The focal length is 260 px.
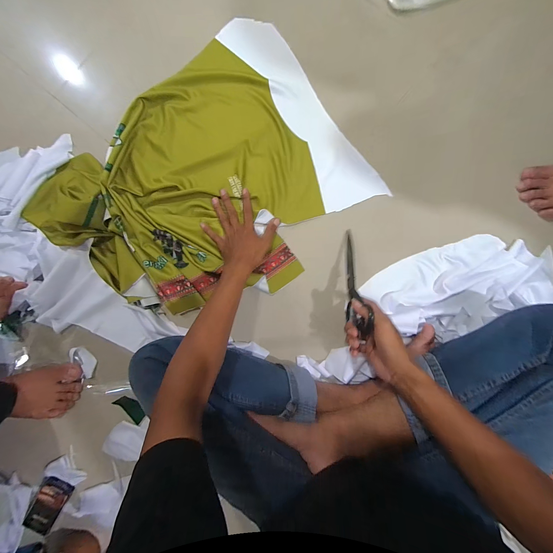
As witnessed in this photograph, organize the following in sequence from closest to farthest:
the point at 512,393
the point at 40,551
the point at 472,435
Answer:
1. the point at 472,435
2. the point at 512,393
3. the point at 40,551

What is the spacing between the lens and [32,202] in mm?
519

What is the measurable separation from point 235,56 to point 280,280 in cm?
49.2

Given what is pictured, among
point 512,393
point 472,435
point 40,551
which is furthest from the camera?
point 40,551

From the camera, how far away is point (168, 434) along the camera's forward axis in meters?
0.276

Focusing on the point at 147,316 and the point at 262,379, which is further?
the point at 147,316

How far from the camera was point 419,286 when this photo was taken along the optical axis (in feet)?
1.698

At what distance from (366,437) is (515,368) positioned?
0.237 meters

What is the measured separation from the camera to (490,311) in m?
0.505

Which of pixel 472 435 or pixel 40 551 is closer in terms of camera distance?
pixel 472 435

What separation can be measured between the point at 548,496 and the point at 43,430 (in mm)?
779

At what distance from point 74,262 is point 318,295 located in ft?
1.669

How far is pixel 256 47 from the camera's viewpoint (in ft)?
1.796

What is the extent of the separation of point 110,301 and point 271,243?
353 mm

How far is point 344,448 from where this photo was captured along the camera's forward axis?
39.9 cm

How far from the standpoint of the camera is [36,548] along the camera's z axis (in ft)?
1.607

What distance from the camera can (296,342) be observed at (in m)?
0.518

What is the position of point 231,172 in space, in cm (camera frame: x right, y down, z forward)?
(-9.5, -22.0, 53.9)

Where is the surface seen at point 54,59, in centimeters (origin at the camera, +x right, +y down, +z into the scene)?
(-120.2, -117.7, 138.3)

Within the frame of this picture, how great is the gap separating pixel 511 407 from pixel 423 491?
0.565ft

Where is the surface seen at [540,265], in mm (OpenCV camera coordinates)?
(524, -23, 506)

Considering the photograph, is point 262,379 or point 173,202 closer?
point 262,379

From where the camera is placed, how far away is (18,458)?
0.490 meters
